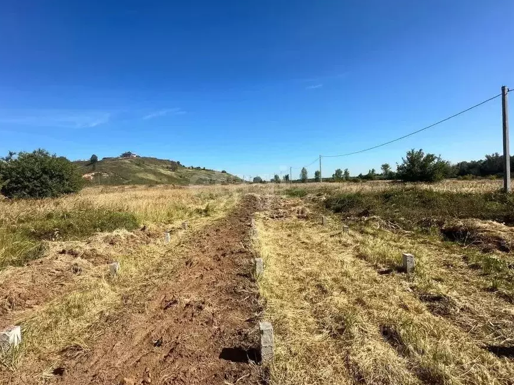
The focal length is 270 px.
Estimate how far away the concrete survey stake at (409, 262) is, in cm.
551.2
